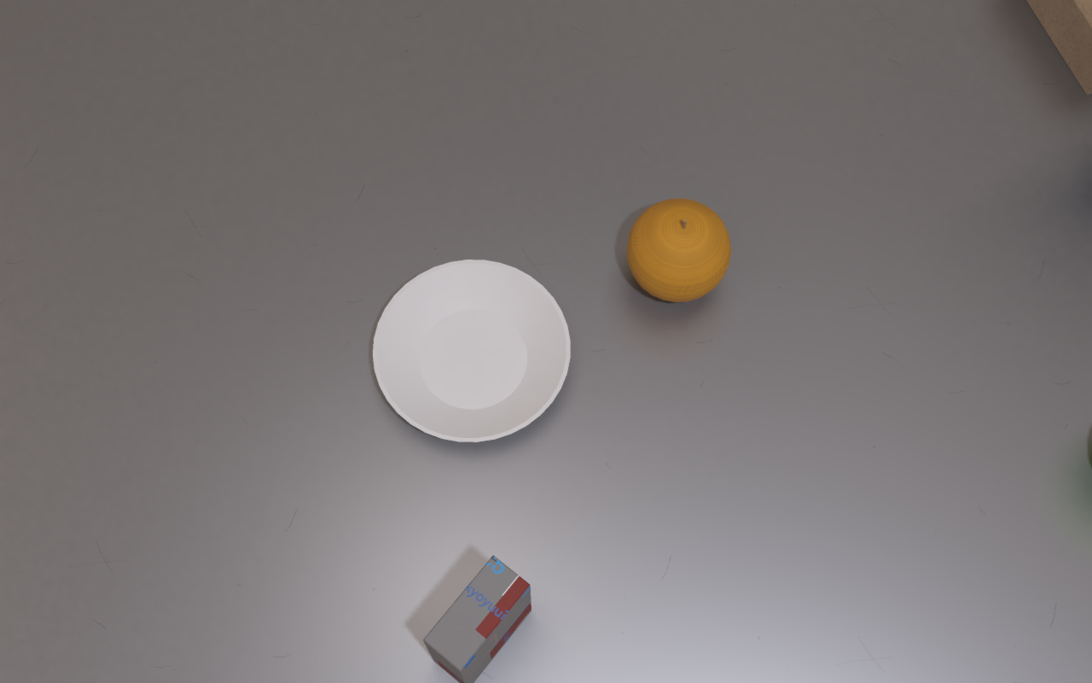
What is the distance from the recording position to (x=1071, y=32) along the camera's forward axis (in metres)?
0.991

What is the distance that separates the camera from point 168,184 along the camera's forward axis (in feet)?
3.168

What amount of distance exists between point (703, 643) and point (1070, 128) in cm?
50.9

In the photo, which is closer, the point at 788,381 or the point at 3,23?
the point at 788,381

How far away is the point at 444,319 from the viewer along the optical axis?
0.917 metres

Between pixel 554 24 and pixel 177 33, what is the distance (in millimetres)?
310

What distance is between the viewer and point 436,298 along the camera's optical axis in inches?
36.02

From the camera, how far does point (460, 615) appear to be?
75.2 cm

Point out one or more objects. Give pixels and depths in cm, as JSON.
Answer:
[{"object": "plate", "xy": [471, 350], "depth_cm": 90.7}]

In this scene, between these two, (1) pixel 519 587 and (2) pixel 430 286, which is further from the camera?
(2) pixel 430 286

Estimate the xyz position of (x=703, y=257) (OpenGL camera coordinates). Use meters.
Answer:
(0.110, 0.059, -0.871)

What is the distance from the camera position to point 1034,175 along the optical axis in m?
0.971

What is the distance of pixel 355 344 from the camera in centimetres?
91.3

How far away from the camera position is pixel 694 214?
879 millimetres

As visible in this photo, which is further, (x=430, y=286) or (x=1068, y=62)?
(x=1068, y=62)

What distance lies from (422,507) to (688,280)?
0.245 metres

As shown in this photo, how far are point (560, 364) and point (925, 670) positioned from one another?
32.0cm

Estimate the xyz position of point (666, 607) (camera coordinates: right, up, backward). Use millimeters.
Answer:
(81, -179, -839)
